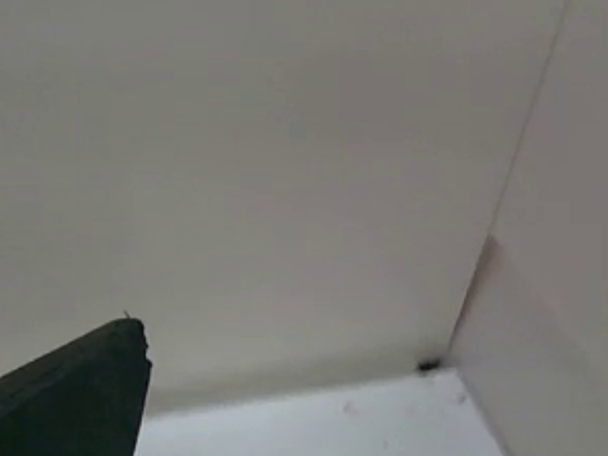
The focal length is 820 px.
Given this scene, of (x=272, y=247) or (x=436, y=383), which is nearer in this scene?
(x=272, y=247)

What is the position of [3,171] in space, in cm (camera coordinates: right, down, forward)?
(-17.0, -3.2, 48.7)

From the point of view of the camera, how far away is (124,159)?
1.659 ft

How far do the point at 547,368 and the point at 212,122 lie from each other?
0.305 m

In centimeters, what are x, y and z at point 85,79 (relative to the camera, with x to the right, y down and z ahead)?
(-11.9, -8.2, 46.7)

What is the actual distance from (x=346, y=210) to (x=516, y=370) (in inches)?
7.62

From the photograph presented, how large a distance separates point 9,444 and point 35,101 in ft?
1.281

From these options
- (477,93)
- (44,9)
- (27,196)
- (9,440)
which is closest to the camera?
(9,440)

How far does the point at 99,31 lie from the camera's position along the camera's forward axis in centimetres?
45.2

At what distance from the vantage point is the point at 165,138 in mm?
506

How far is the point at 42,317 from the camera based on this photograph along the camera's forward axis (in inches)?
22.01

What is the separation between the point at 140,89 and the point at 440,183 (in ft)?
0.765

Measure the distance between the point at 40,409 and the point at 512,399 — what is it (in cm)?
58.0

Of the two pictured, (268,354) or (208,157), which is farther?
(268,354)

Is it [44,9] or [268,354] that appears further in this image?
[268,354]

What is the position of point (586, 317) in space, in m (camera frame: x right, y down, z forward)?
(0.197, 0.062, 0.547)

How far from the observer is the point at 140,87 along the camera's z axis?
47.9 centimetres

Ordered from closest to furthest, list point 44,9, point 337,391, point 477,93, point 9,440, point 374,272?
point 9,440, point 44,9, point 477,93, point 374,272, point 337,391

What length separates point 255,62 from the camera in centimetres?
49.2

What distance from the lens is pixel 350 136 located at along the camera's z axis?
547mm

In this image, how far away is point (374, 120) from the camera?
0.544 meters

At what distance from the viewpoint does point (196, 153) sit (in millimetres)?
519

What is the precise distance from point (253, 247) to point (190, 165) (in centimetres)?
8.7
